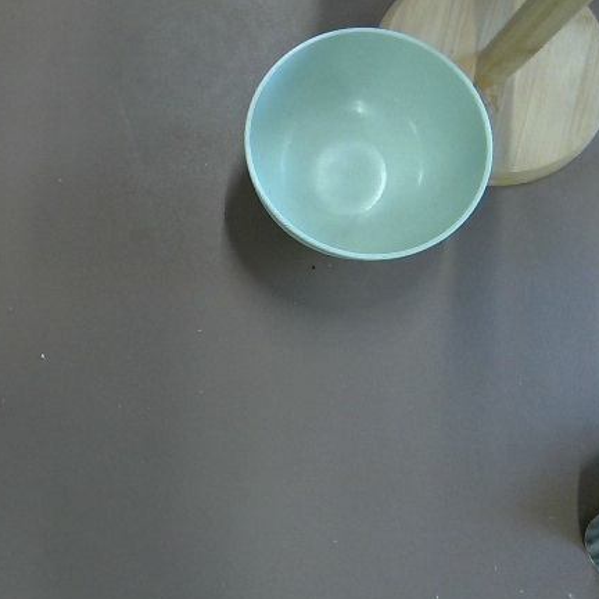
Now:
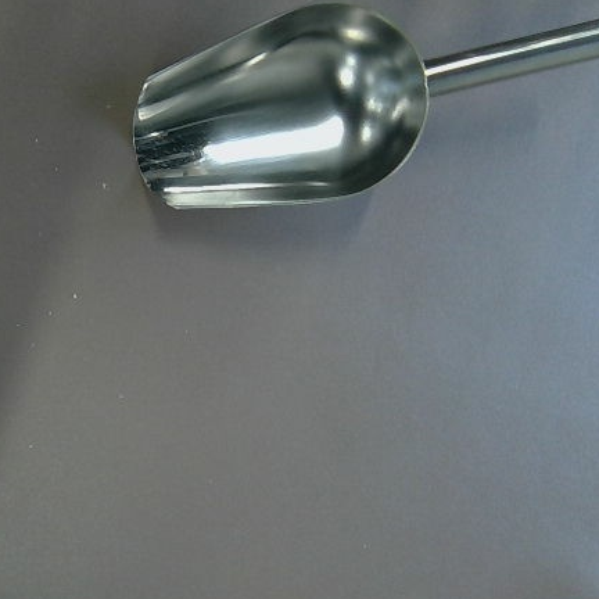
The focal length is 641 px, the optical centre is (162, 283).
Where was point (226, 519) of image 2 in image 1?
out of view
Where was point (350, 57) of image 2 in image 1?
out of view
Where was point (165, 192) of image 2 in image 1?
out of view
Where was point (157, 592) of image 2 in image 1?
out of view
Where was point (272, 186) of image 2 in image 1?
out of view
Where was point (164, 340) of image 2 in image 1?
out of view
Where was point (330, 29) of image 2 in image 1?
out of view
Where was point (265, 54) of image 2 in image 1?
out of view
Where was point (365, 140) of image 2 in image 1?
out of view
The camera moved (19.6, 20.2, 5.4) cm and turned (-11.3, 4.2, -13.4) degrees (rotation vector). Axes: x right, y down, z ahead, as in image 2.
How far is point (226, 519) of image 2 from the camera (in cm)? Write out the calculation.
Match in image 1: out of view, so can't triangulate
Depth ~ 36.3 cm
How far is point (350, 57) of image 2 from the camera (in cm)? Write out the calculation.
Match in image 1: out of view, so can't triangulate
Depth ~ 32.6 cm
